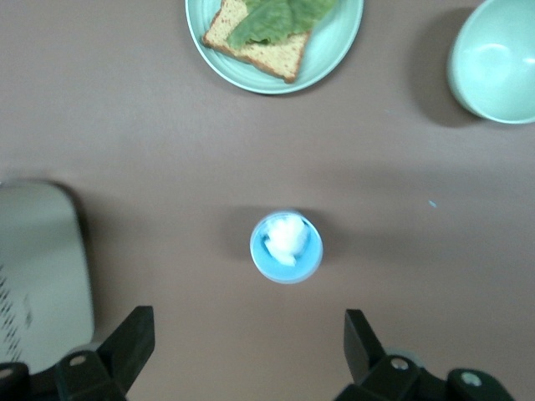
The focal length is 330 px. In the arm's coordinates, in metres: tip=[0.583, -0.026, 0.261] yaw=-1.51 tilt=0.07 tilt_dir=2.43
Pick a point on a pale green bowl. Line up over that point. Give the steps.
Pale green bowl: at (491, 63)
Where the gripper would land: (271, 227)
Error right in the picture: about 0.258 m
Error up in the picture: about 0.190 m
Picture right, in the arm's axes = (cos(yaw), sin(yaw)) = (cos(-1.51), sin(-1.51)) = (0.061, -0.998)
Picture up, in the arm's axes = (-sin(yaw), cos(yaw)) = (0.998, 0.061)
Move = error right * picture right + error up * picture up = 0.258 * (0.061, -0.998) + 0.190 * (0.998, 0.061) = (0.205, -0.246) m
New position = tip + move = (0.583, -0.026) + (0.205, -0.246) = (0.788, -0.272) m
Distance to move = sqrt(0.205^2 + (-0.246)^2) = 0.320 m
Already lined up (within 0.02 m)? 0.320 >= 0.02, so no
